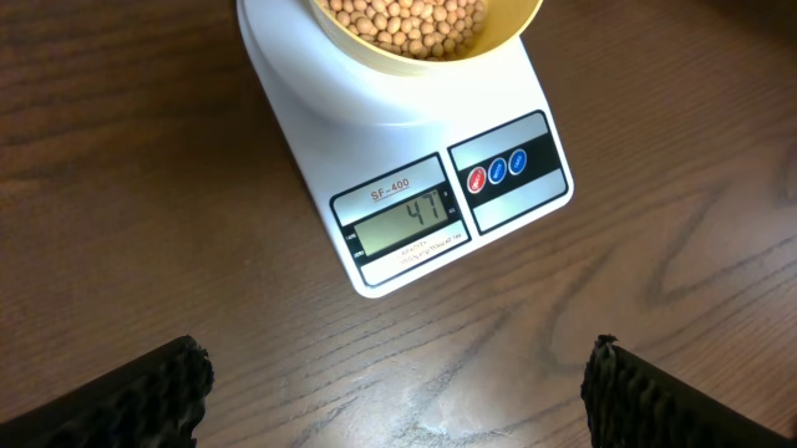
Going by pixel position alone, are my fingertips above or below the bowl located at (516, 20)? below
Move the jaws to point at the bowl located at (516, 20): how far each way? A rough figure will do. right: 2 inches / up: 3 inches
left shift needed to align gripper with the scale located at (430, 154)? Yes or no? no
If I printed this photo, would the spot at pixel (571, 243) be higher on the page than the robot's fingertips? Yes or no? yes
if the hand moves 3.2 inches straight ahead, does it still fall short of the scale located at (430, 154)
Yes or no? yes
